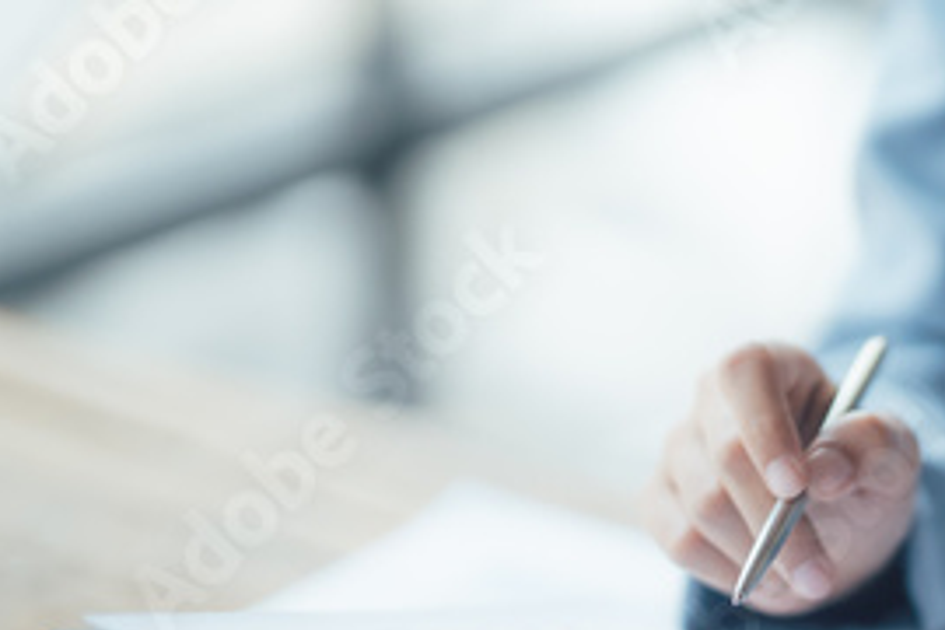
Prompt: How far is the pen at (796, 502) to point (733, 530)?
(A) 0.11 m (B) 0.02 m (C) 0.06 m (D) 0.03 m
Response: (D)

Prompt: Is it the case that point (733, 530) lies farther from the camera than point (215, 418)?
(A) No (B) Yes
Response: (A)

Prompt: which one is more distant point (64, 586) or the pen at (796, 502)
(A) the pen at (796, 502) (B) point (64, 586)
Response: (B)

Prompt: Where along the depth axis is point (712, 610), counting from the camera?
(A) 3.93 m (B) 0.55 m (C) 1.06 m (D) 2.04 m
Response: (C)

